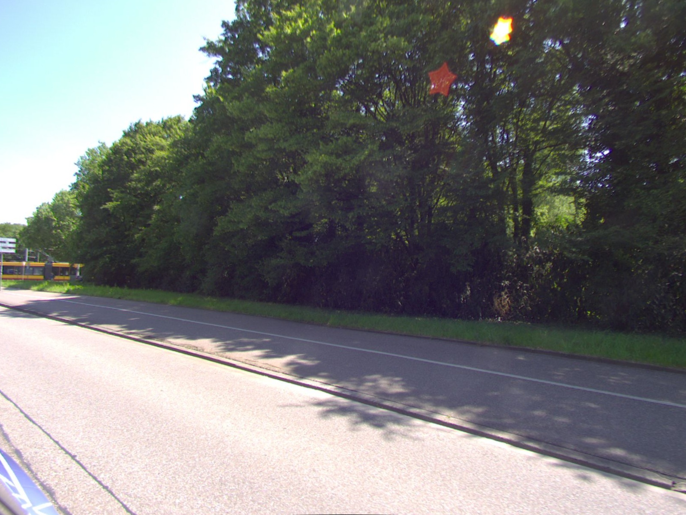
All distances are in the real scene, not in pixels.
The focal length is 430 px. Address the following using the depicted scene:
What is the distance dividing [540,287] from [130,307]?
15776mm

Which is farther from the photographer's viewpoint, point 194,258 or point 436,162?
point 194,258

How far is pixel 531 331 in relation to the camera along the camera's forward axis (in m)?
8.91

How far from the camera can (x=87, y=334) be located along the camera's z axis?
1080cm

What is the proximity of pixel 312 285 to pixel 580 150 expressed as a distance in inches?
512

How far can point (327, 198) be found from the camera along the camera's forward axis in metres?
13.6

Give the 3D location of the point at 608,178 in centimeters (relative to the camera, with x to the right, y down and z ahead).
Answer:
(693, -200, 1108)

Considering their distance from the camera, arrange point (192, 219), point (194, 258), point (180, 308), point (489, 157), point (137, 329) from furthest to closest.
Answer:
1. point (194, 258)
2. point (192, 219)
3. point (180, 308)
4. point (489, 157)
5. point (137, 329)

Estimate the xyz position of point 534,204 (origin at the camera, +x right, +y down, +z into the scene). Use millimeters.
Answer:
(8916, -2374, 19812)

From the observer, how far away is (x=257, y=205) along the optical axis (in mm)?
15431

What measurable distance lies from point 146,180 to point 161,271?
7.57 m

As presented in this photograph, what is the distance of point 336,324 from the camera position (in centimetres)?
1181

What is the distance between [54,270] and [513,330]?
85318mm

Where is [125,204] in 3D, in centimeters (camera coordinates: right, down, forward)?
(-1890, -443, 3738)

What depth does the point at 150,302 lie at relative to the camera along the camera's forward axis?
19.8m

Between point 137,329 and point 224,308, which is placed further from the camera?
point 224,308

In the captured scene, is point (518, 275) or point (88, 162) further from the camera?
point (88, 162)

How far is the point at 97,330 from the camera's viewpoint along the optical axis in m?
11.4

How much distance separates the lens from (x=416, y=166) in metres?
14.4

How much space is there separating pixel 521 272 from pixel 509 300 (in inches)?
64.5

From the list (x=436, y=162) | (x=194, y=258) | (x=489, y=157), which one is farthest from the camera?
(x=194, y=258)

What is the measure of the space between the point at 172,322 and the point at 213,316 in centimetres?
174

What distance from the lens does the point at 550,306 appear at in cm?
1431
